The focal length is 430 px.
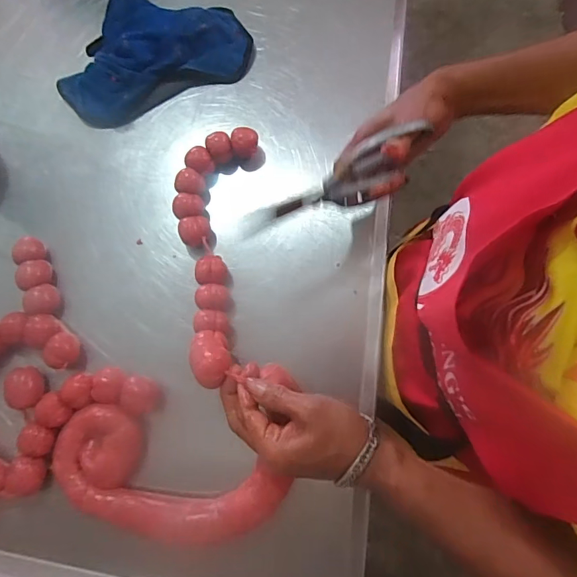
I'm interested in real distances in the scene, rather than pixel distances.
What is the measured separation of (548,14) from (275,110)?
1.564m

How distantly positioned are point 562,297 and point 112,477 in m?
0.437

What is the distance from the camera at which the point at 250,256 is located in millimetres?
520

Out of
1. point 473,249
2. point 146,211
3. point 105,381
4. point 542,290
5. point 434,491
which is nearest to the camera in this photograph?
point 542,290

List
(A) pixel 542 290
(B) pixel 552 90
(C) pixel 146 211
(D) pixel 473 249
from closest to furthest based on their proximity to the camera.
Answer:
(A) pixel 542 290 < (D) pixel 473 249 < (B) pixel 552 90 < (C) pixel 146 211

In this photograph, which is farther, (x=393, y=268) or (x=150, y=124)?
(x=150, y=124)

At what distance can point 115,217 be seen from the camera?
529 millimetres

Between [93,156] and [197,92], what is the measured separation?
0.166m

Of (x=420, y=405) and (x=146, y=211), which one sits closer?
(x=420, y=405)

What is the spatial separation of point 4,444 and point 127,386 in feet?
0.535

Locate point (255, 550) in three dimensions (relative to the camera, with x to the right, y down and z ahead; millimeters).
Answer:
(-36, 269, 481)

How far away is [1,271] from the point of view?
1.785 feet

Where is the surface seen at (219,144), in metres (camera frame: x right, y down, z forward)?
(-0.087, -0.181, 0.515)

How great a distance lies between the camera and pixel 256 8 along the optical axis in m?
0.589

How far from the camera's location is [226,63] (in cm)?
56.0

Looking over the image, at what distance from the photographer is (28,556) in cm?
45.6

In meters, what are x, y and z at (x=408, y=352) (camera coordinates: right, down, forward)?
(0.120, 0.061, 0.448)

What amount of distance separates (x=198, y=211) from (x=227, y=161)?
0.255 feet

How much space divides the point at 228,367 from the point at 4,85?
52.4cm

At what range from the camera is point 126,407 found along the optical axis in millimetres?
465

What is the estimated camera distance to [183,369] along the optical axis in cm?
51.3

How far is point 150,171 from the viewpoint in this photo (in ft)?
1.797

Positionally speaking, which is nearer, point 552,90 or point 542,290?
point 542,290
